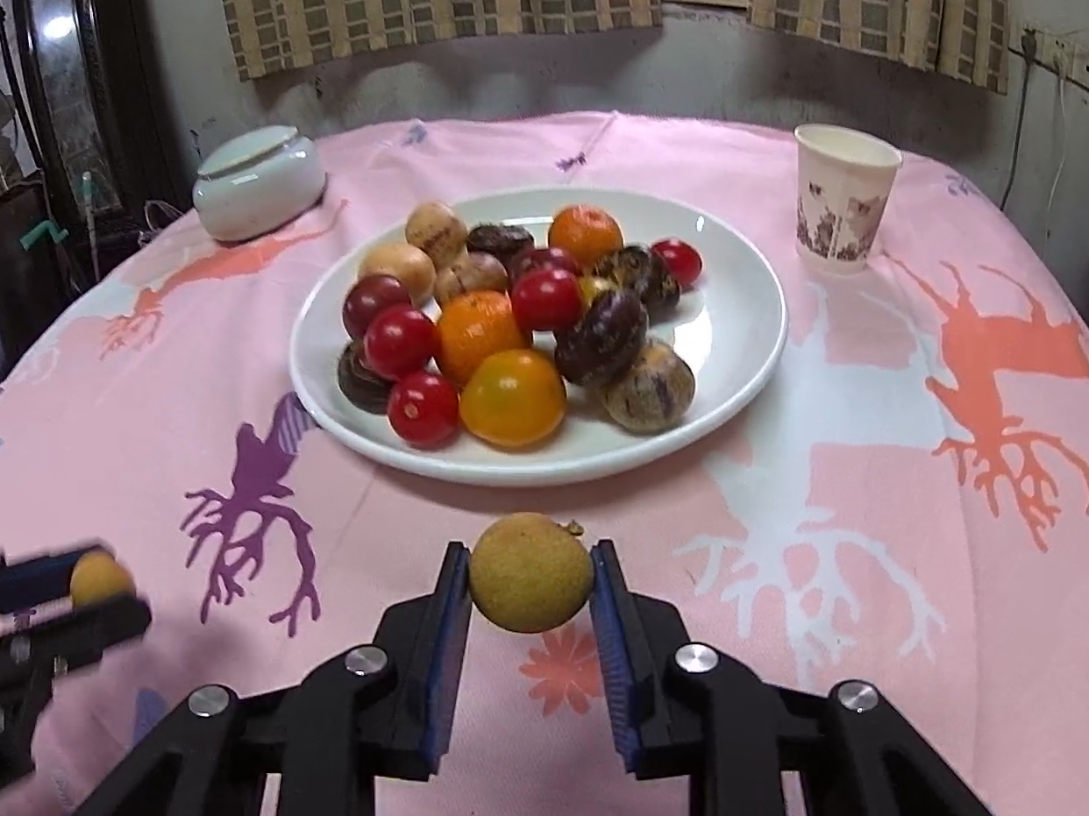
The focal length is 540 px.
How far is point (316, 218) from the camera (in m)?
0.440
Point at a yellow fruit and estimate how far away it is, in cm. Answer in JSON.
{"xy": [532, 575], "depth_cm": 10.3}
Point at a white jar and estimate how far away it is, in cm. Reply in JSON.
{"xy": [259, 179], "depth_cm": 41.1}
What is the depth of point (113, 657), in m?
0.172
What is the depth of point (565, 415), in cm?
23.6
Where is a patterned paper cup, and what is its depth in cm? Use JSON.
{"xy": [844, 167], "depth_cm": 24.8}
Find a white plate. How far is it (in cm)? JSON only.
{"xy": [727, 325], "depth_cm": 26.3}
